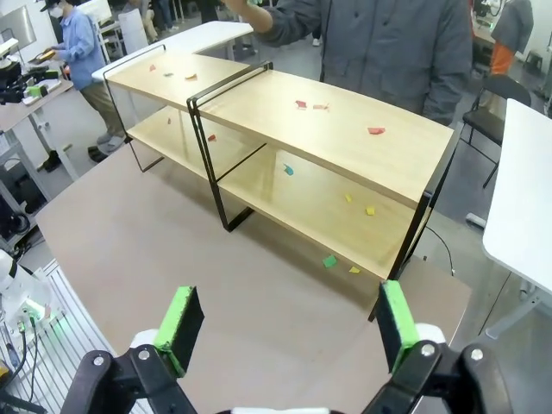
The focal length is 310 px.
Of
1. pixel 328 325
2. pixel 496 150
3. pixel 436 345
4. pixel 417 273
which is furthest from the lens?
pixel 496 150

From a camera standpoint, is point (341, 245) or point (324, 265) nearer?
point (341, 245)

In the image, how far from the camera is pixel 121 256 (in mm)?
727

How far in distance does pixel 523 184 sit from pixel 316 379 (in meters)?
0.875

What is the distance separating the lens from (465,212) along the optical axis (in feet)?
5.618

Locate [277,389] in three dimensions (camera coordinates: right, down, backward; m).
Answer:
(0.001, 0.320, -0.506)

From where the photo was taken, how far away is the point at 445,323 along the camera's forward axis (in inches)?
21.68

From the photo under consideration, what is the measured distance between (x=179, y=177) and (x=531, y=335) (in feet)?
5.646

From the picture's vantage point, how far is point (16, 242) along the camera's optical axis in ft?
5.943

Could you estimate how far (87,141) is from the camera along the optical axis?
2.646 m

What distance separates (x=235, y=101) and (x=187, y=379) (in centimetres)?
52.3

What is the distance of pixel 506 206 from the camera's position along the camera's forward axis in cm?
73.2

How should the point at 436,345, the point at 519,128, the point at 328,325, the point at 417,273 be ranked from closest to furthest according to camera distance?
the point at 436,345 → the point at 328,325 → the point at 417,273 → the point at 519,128

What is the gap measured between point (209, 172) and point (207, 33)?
1.916m

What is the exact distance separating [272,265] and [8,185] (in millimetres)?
2666

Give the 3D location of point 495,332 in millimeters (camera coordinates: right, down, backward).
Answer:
(755, 412, -834)

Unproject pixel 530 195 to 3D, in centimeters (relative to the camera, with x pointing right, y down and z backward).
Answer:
(79.7, -5.6, -75.1)

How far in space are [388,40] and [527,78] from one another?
4.126 m

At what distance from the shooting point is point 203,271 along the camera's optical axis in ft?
2.255

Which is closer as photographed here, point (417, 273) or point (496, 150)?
point (417, 273)

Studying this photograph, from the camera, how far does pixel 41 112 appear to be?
5.237ft

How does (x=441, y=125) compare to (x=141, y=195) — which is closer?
(x=441, y=125)

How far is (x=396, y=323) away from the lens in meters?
0.102
